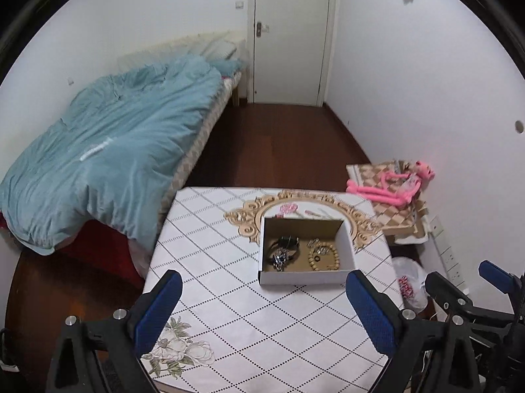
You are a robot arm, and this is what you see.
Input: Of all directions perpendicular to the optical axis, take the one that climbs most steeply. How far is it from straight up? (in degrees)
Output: 45 deg.
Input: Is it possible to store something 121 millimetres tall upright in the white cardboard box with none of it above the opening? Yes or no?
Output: No.
